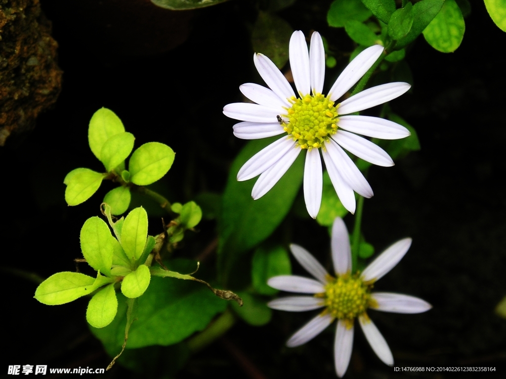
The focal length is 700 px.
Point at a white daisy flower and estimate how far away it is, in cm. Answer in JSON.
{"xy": [314, 123], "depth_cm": 10.6}
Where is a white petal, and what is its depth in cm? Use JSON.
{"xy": [373, 97], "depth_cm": 10.0}
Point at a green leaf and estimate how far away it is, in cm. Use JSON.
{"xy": [164, 312], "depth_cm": 12.0}
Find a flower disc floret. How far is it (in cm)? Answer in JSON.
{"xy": [311, 120], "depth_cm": 10.6}
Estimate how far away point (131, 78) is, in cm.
13.8
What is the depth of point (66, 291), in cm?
9.8
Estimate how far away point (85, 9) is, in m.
0.114
